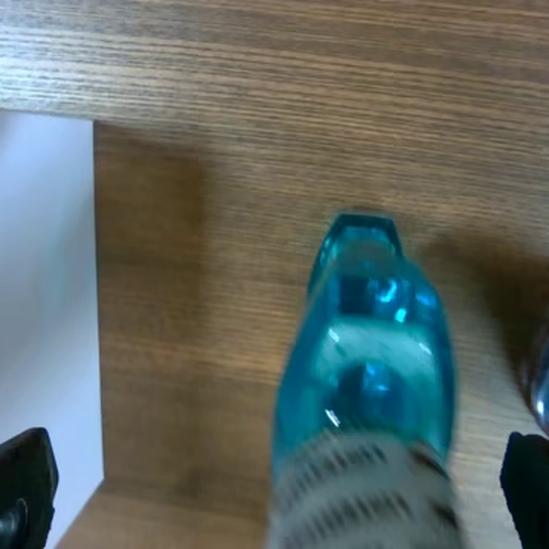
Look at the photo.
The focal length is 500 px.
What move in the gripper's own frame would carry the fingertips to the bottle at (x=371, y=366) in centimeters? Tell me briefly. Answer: 1.5 centimetres right, 1.8 centimetres up and 0.4 centimetres forward from the fingertips.
